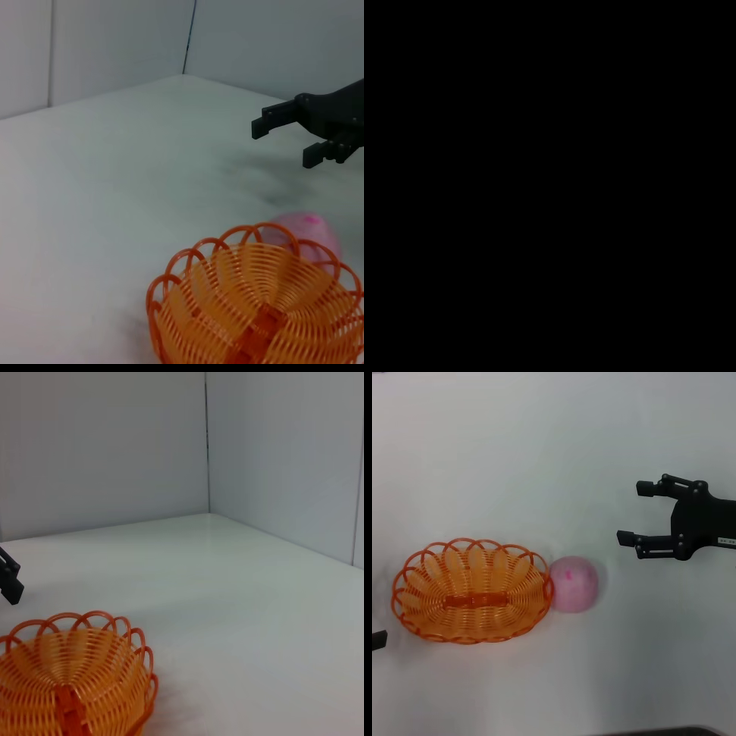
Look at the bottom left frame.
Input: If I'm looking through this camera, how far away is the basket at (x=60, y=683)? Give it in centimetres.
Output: 36.0
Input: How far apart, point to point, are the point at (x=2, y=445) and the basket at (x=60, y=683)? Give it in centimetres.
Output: 51.7
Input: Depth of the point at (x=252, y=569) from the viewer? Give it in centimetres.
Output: 60.8
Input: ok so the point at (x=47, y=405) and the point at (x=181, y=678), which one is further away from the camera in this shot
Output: point at (x=47, y=405)
